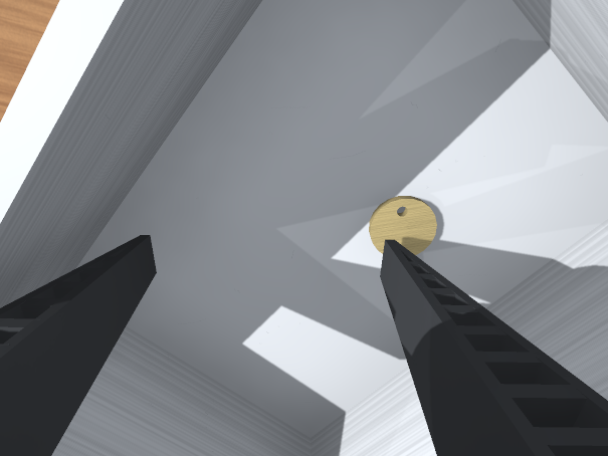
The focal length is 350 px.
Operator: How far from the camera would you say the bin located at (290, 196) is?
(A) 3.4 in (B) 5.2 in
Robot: B
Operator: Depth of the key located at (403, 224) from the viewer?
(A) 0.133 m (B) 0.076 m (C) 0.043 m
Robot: A
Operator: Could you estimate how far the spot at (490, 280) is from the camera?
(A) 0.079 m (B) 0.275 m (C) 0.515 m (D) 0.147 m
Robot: D
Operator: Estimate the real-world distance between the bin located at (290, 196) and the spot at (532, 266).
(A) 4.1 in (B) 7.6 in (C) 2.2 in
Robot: A
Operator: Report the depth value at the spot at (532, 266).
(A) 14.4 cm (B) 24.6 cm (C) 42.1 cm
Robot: A
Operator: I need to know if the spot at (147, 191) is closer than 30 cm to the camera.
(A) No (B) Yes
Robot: B
